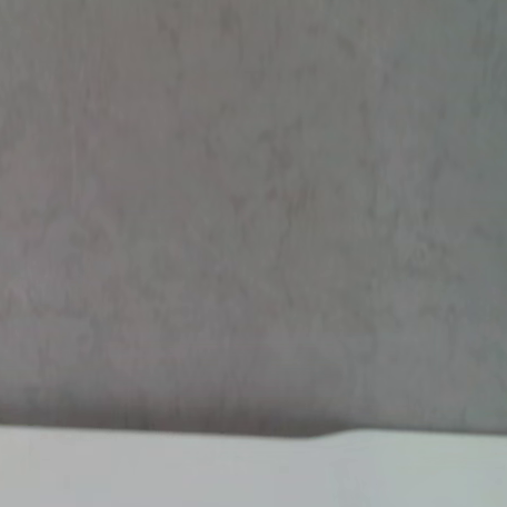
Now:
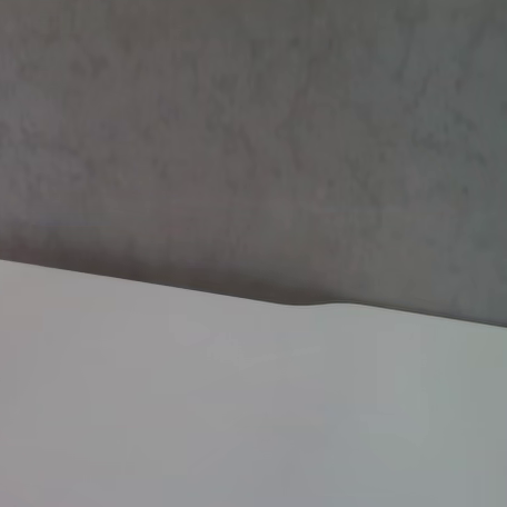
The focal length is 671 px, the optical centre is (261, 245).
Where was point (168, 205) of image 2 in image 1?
[172, 352]
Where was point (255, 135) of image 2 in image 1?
[246, 277]
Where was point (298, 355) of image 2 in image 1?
[313, 490]
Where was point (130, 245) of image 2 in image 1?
[140, 395]
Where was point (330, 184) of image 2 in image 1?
[323, 314]
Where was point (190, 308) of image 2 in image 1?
[203, 453]
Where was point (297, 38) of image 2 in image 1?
[273, 188]
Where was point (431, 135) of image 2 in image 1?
[409, 259]
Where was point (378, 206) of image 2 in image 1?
[371, 330]
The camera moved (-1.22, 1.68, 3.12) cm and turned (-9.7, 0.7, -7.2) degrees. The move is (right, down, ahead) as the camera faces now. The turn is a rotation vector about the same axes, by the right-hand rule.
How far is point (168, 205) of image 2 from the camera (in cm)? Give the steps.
Same point in image 1: (172, 352)
Lens distortion: small
Corrected for the turn = (172, 352) rotated by (9.7, -0.7, 7.2) degrees = (159, 226)
Parallax in y = 226 − 205 = 21 px
Pixels from centre = 226 − 245 = -19 px
Depth = (focal length × move down − pixels from centre × move ahead) ÷ parallax = (671 × 1.68 − (-19) × 3.12) ÷ 21 = (1127.28 − (-59.28)) ÷ 21 = 1186.56 ÷ 21 = 56.5 cm
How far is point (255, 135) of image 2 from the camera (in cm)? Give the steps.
Same point in image 1: (246, 277)
Lens distortion: small
Corrected for the turn = (246, 277) rotated by (9.7, -0.7, 7.2) degrees = (241, 161)
Parallax in y = 161 − 135 = 26 px
Pixels from centre = 161 − 245 = -84 px
Depth = (focal length × move down − pixels from centre × move ahead) ÷ parallax = (671 × 1.68 − (-84) × 3.12) ÷ 26 = (1127.28 − (-262.08)) ÷ 26 = 1389.36 ÷ 26 = 53.4 cm
